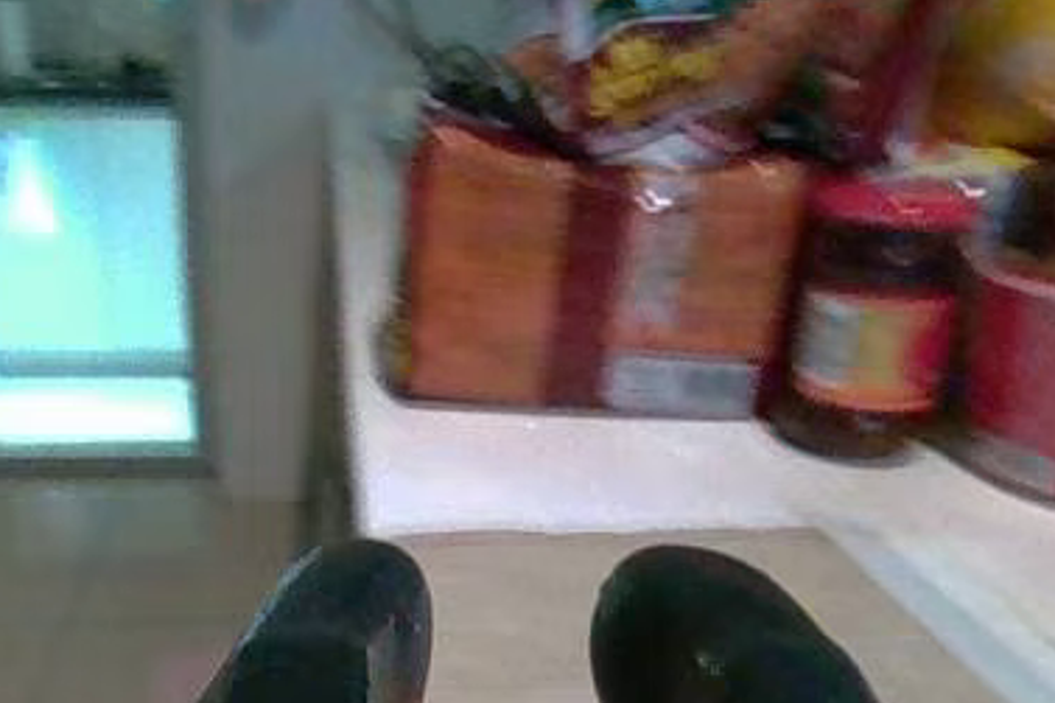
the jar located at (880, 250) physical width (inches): 2.4
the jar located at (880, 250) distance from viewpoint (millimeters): 442
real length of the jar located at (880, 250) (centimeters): 11.5
